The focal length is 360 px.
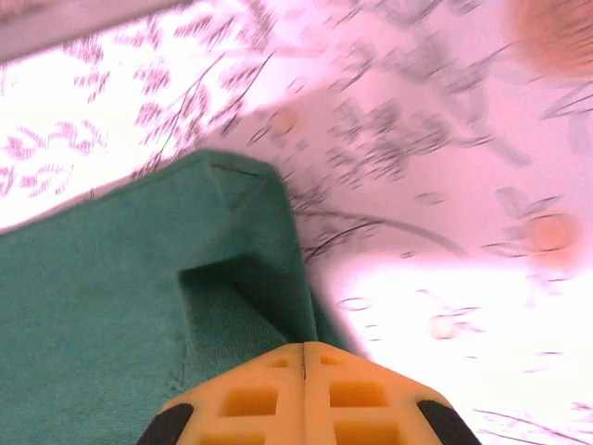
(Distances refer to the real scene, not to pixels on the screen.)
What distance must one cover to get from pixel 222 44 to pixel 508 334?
143 millimetres

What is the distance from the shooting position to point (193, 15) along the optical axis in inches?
5.65

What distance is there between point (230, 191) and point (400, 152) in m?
0.062

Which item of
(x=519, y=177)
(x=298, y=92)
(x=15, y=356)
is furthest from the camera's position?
(x=15, y=356)

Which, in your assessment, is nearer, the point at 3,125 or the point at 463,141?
the point at 463,141

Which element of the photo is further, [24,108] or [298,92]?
[24,108]

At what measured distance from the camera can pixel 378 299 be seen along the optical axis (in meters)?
0.122

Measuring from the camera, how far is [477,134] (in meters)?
0.113

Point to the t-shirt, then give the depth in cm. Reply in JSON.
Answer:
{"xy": [111, 296], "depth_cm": 15.1}

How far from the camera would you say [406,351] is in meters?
0.120

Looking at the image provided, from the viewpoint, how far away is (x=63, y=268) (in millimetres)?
158

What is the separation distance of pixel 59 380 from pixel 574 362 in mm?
199

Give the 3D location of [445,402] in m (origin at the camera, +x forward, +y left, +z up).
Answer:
(0.062, -0.025, -0.031)

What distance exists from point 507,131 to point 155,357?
5.97 inches

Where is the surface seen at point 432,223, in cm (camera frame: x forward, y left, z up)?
(11.7, -4.3, -0.1)

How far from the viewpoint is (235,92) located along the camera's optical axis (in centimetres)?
13.8

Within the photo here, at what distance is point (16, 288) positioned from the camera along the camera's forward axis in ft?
0.535

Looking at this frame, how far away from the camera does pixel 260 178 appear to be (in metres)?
0.133
